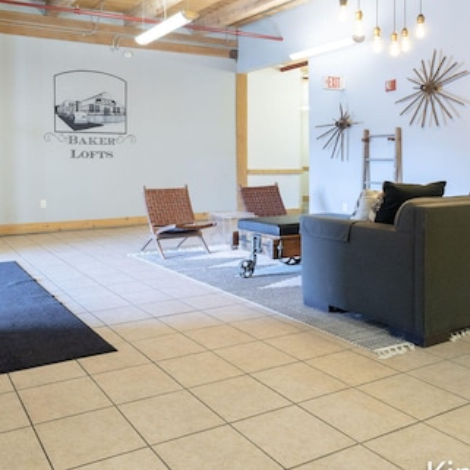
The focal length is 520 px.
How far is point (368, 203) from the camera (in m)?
3.598
